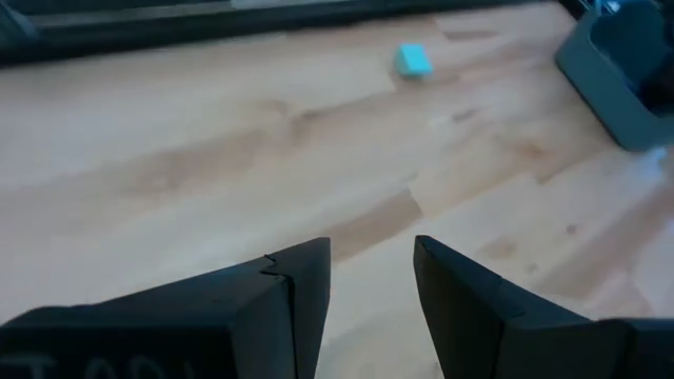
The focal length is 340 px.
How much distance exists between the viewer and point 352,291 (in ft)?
0.799

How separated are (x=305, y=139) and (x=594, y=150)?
35.5 cm

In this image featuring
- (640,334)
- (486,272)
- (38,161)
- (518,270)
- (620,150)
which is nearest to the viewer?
(640,334)

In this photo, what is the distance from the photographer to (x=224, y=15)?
1.006 feet

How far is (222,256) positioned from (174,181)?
0.064 metres

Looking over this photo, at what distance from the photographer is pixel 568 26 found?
523 millimetres

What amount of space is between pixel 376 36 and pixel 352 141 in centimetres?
14.8

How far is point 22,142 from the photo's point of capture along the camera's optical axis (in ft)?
0.720

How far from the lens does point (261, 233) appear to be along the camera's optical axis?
242 mm

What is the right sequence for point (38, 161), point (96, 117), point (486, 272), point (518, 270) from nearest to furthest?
point (486, 272) → point (38, 161) → point (96, 117) → point (518, 270)

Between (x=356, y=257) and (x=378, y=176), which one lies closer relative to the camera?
(x=356, y=257)

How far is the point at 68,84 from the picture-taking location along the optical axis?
245mm

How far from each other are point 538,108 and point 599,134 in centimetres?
9.3

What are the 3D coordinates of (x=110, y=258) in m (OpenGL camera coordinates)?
(-0.141, -0.040, -0.207)

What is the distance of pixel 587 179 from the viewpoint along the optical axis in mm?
379

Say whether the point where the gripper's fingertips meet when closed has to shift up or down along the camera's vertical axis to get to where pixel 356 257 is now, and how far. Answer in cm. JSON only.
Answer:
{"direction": "down", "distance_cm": 2.9}

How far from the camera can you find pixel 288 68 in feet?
1.032

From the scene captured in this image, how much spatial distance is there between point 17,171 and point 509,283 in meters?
0.278

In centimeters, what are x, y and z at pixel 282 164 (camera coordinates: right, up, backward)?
(-4.6, 2.2, -27.1)

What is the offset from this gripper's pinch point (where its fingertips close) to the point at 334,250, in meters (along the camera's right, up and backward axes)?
(-0.015, -0.023, -0.144)

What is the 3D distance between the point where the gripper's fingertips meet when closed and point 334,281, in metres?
0.141

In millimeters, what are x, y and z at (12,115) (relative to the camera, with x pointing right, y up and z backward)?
(-218, 52, -225)

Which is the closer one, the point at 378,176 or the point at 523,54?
the point at 378,176

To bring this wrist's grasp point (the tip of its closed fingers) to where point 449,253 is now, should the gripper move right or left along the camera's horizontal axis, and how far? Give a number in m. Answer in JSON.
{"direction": "right", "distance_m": 0.019}

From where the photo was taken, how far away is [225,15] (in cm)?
30.7

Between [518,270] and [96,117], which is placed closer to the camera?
[96,117]

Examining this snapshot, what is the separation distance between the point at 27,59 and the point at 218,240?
190 mm
